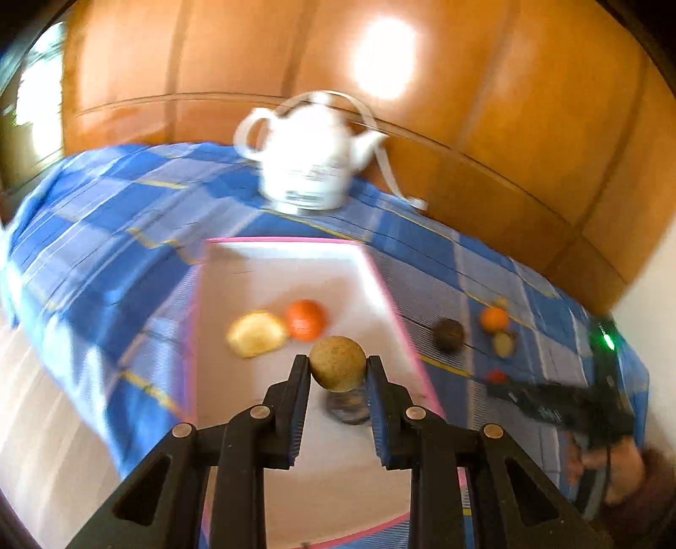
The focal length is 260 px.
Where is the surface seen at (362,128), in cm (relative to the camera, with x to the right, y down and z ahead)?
(5.5, -35.0, 46.3)

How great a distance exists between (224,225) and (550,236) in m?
0.708

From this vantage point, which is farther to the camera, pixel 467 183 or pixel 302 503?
pixel 467 183

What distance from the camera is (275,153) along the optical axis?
348 mm

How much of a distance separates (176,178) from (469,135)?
604 millimetres

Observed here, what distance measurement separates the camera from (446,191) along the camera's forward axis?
0.505 metres

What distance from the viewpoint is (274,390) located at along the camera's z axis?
9.3cm

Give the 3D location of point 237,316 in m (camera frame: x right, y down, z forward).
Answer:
(-0.097, 0.021, 0.243)

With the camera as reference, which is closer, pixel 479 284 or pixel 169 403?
pixel 169 403

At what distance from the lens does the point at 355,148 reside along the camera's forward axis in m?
0.372

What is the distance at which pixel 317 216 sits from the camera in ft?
1.335

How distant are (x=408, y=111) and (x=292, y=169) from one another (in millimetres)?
287

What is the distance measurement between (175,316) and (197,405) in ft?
0.324

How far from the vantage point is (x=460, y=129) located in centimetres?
40.4

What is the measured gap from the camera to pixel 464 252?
46.8cm

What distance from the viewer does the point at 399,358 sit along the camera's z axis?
0.243 meters

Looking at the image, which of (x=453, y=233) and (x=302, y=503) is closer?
(x=302, y=503)
